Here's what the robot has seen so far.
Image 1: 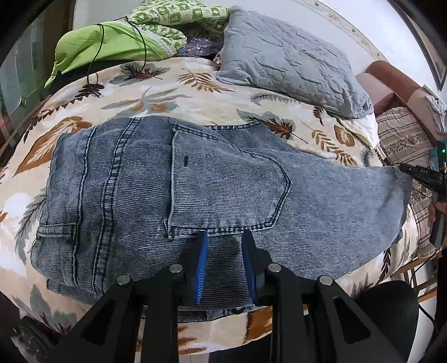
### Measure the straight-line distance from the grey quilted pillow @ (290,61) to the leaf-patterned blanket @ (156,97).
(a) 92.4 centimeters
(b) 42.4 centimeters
b

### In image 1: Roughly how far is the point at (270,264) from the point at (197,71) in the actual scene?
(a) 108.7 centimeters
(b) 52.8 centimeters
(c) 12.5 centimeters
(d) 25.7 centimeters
b

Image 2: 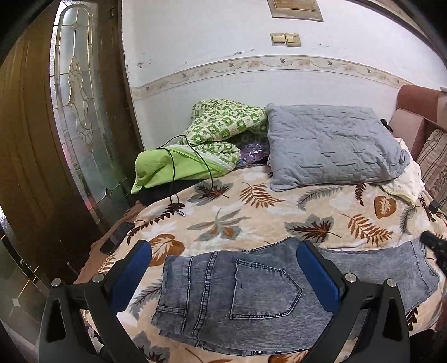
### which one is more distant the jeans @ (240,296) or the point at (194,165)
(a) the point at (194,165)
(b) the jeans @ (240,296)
a

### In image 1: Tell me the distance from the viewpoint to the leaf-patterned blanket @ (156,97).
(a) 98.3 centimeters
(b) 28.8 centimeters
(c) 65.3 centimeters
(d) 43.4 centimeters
b

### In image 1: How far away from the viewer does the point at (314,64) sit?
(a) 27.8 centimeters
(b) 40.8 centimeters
b

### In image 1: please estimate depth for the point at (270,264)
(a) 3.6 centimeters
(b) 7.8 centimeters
b

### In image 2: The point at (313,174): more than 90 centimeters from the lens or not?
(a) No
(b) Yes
a

